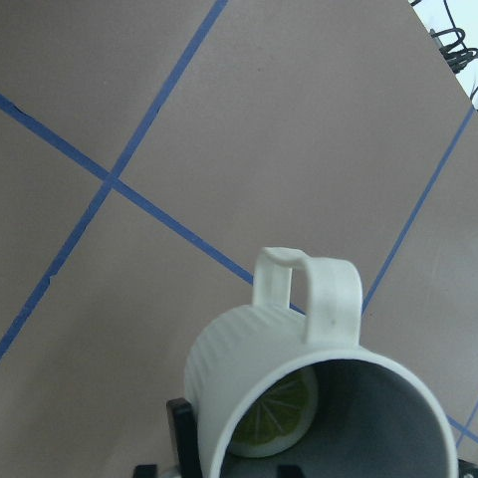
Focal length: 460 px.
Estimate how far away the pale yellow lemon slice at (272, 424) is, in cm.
24.1
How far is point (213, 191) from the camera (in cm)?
48.2
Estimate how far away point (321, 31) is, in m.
0.515
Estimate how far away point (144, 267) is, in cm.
45.8
